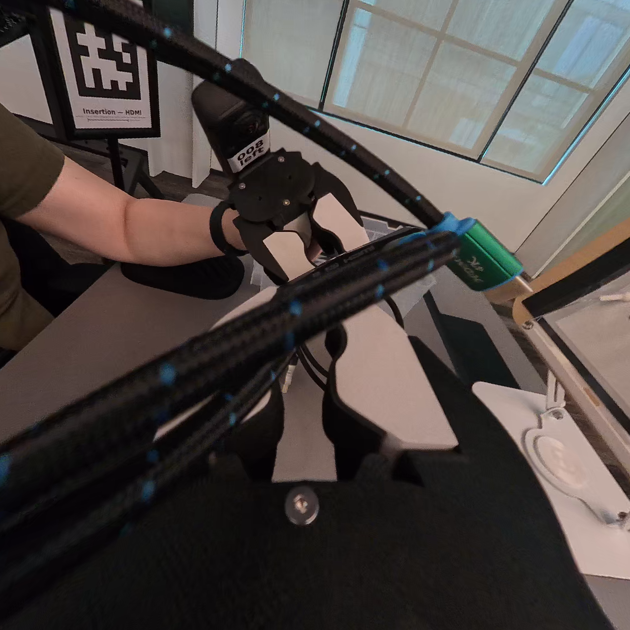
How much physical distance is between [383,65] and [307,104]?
2.177 ft

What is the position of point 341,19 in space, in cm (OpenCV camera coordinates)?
(20.2, -222.0, 207.1)

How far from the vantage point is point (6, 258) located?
1.088 feet

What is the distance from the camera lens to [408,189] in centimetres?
8.9

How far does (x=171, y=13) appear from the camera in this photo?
0.99 m

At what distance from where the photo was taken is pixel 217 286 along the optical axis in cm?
45.6

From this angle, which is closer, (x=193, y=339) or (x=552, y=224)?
(x=193, y=339)

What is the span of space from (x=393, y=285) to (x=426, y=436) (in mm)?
35

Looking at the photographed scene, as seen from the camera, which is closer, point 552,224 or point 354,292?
point 354,292

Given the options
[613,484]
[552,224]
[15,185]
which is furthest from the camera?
[552,224]

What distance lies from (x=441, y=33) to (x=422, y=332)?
2804 millimetres

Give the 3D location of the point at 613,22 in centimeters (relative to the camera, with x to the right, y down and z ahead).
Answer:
(219.6, -216.1, 209.6)

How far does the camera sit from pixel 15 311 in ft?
1.12

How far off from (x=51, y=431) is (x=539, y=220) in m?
3.92

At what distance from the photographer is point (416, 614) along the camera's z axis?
41 millimetres

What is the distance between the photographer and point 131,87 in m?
0.69

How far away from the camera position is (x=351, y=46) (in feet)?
7.14

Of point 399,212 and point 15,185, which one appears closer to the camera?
point 15,185

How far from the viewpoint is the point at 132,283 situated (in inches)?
16.92

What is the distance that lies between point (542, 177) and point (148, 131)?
3.44 m

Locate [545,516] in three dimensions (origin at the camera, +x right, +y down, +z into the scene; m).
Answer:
(0.042, 0.036, 0.055)

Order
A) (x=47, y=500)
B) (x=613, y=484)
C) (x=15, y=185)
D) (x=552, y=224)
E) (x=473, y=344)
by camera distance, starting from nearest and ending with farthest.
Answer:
(x=47, y=500) → (x=15, y=185) → (x=613, y=484) → (x=473, y=344) → (x=552, y=224)

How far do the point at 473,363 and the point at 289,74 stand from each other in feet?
9.05
